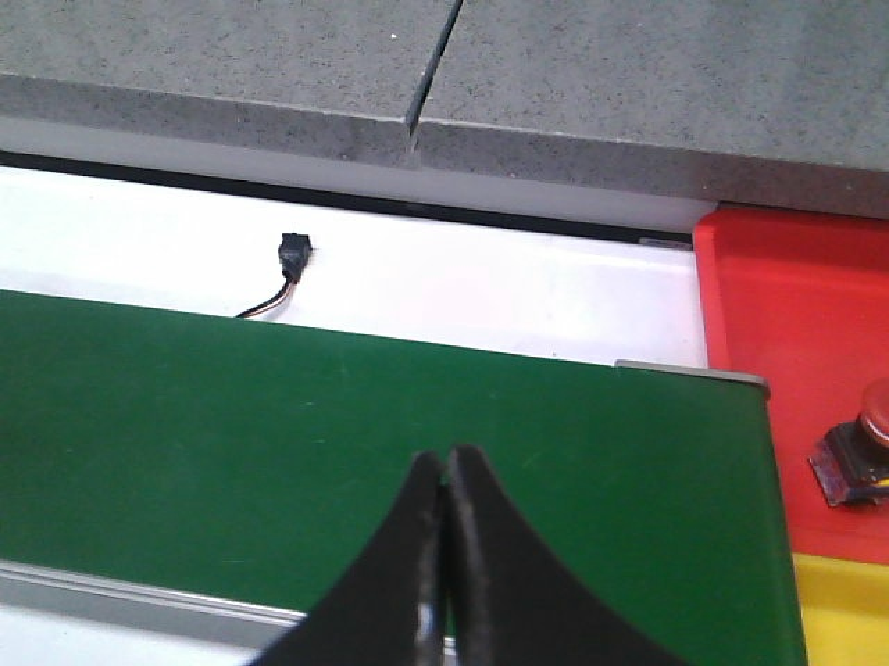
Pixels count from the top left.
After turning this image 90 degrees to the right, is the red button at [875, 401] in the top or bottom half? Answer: bottom
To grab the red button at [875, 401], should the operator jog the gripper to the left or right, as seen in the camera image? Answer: right
